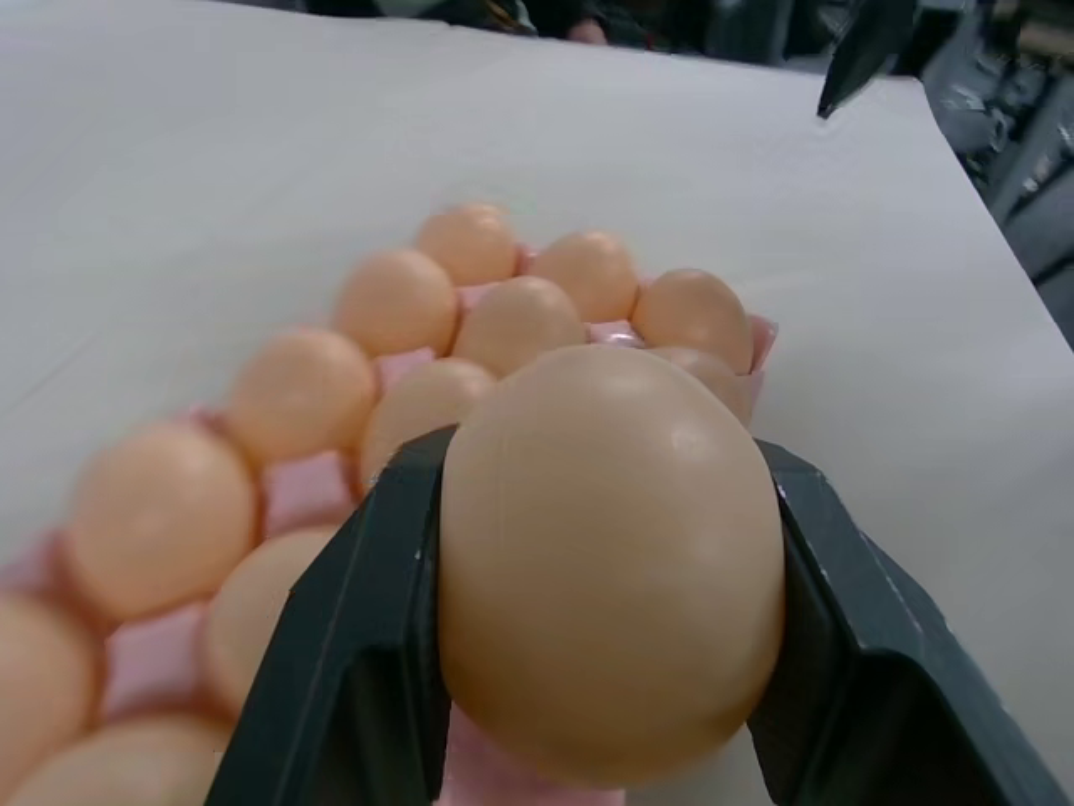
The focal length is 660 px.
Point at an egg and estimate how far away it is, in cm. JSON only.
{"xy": [613, 538], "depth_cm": 6.5}
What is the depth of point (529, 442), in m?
0.071
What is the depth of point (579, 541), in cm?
6.5
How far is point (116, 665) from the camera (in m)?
0.123
